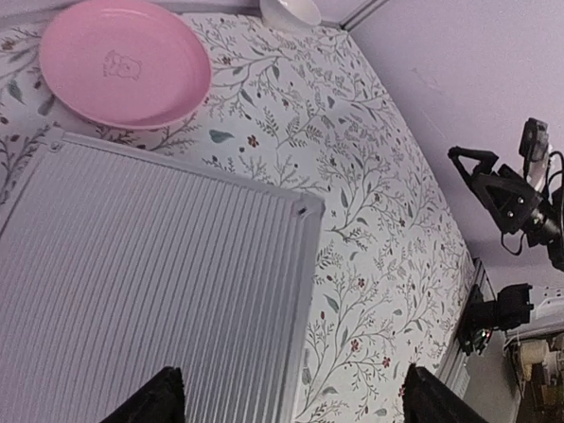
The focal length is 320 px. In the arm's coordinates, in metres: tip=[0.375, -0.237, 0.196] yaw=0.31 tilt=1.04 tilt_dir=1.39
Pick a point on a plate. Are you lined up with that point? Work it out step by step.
Plate: pixel (127, 65)
Where the gripper would land if lowered straight down: (146, 360)
Offset right in the picture ≈ -0.085 m
Offset up in the picture ≈ 0.286 m
Picture right, in the arm's axes = (cos(yaw), sin(yaw)) = (cos(0.31), sin(0.31)) = (0.952, 0.305)
Picture up, in the arm's axes = (-sin(yaw), cos(yaw)) = (-0.305, 0.952)
Move = offset right * picture right + offset up * picture up = -0.085 * (0.952, 0.305) + 0.286 * (-0.305, 0.952) = (-0.168, 0.246) m
New position = tip + move = (0.375, -0.237) + (-0.168, 0.246) = (0.207, 0.009) m
Distance to move = sqrt((-0.168)^2 + 0.246^2) = 0.298 m
Lined up (within 0.02 m)? 0.298 >= 0.02, so no
